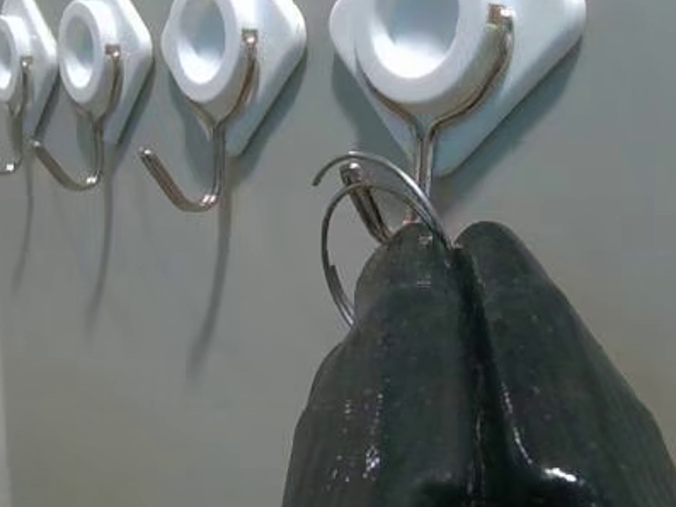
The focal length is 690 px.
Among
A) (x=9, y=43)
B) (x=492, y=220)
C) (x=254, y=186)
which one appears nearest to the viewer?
(x=492, y=220)

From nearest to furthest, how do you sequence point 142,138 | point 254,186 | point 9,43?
1. point 254,186
2. point 142,138
3. point 9,43

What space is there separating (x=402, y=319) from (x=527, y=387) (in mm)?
14

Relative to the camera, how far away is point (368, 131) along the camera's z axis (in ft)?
0.452

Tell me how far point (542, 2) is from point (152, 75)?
12.5 centimetres

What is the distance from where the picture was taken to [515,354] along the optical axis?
2.61 inches

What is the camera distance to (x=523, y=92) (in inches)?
4.32

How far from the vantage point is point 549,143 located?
10.9cm

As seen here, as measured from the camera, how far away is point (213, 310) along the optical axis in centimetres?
18.3

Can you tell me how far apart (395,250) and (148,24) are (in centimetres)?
13.9

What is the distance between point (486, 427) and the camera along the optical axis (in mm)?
63

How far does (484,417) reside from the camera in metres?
0.064

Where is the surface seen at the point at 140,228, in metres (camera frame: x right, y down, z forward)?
(-0.057, -0.008, 0.207)

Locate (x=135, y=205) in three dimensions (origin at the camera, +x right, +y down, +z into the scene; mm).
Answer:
(-59, -15, 208)

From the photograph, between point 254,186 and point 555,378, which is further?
point 254,186

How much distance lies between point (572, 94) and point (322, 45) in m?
0.060

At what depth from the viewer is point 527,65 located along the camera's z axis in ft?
0.350

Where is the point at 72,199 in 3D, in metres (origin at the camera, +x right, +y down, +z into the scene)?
(-0.089, -0.019, 0.240)

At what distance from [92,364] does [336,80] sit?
0.485 ft

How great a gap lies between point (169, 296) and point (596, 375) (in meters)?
0.152

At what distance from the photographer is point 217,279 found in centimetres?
18.0

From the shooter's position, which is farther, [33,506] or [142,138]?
[33,506]

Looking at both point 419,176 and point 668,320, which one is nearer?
point 668,320
